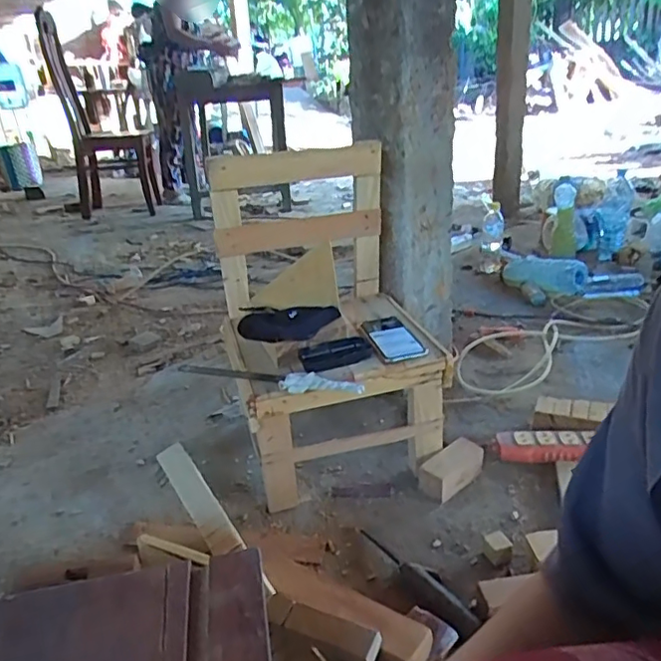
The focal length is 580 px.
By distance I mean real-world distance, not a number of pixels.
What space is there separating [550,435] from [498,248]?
41.53 inches

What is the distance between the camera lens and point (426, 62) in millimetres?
1021

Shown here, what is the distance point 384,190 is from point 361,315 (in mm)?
238

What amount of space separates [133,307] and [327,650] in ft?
5.023

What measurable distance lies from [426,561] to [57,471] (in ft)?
2.345

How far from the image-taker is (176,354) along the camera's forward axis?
1.546 meters

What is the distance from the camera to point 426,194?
1.109 metres

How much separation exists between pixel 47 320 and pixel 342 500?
1397 mm

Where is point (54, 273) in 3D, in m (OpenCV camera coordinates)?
(-1.162, -0.241, 2.433)

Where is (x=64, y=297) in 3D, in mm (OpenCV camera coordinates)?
(-983, -123, 2134)

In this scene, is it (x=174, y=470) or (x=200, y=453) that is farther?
(x=200, y=453)

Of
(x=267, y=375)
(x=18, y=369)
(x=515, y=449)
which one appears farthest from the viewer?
(x=18, y=369)

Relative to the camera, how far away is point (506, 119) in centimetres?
269.7

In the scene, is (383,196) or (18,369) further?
(18,369)

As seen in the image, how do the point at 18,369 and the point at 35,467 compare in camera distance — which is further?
the point at 18,369

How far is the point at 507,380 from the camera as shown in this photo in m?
1.284

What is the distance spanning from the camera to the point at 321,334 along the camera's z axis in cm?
91.2

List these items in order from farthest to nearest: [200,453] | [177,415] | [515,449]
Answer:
[177,415]
[200,453]
[515,449]

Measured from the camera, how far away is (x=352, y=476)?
1006 mm

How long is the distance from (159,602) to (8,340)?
4.791ft

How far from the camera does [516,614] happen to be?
0.384 m

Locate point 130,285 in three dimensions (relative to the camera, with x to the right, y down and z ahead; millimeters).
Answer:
(-759, -172, 2200)

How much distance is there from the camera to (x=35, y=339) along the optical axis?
1774mm
